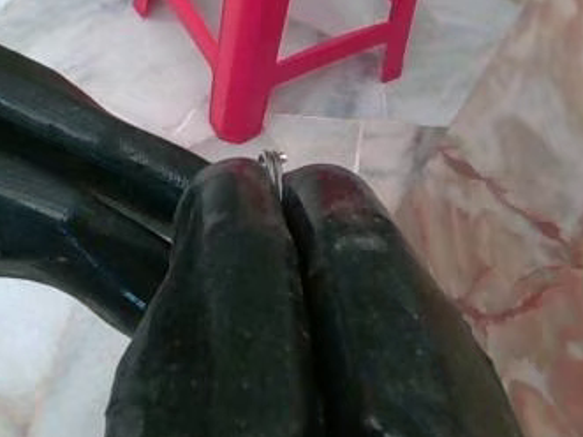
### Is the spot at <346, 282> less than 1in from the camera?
No.

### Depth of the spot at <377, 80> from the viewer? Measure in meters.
The depth is 1.105m.

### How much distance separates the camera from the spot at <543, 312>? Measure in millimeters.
Estimated at 556mm.

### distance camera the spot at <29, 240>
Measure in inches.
The spot at <29, 240> sits about 4.2in away.

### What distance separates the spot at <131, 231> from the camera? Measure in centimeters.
About 10.8cm.

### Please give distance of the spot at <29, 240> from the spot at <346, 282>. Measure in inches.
~2.4in

